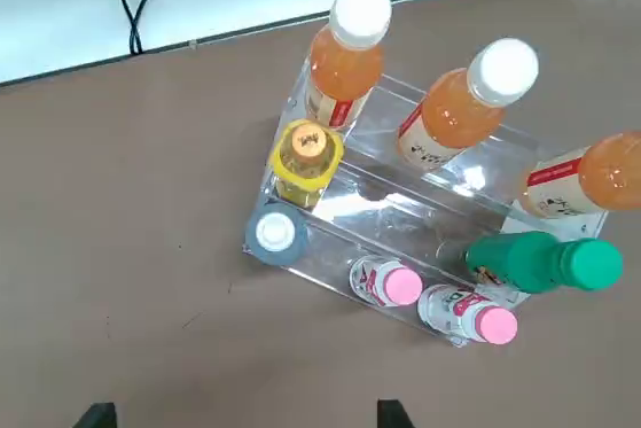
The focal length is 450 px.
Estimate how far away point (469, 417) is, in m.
0.661
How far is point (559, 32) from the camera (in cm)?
66.0
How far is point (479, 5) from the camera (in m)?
0.666
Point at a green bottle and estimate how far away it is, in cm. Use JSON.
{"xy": [530, 261], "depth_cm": 43.7}
